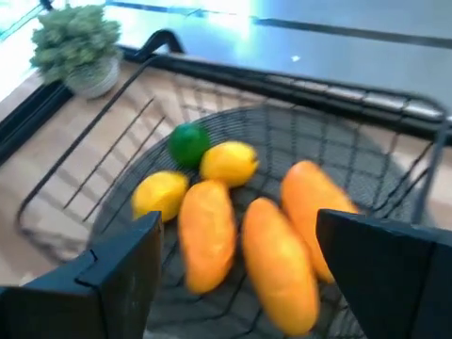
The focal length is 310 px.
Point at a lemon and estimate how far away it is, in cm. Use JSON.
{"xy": [229, 163], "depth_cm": 33.0}
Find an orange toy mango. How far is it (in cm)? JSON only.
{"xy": [275, 250], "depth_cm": 25.1}
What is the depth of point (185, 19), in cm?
231.3
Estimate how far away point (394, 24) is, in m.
1.671
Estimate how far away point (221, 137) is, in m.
0.413
